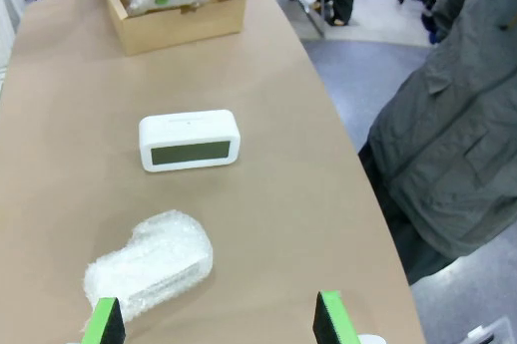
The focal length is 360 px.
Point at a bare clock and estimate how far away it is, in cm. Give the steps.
Location: (190, 140)
Opposite edges: (139, 145), (240, 135)
Size in the image = √((240 − 139)² + (145 − 135)²) = 101 px
True size ≈ 13.5 cm
Depth = focal length × true size ÷ size in the image = 360 × 13.5 ÷ 101 = 48.1 cm
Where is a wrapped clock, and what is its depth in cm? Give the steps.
Location: (151, 266)
Opposite edges: (88, 300), (205, 232)
Size in the image = √((205 − 88)² + (300 − 232)²) = 135 px
True size ≈ 15.0 cm
Depth = focal length × true size ÷ size in the image = 360 × 15.0 ÷ 135 = 40.0 cm
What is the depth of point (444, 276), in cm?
142.3
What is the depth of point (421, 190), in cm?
59.2
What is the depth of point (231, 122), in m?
0.486
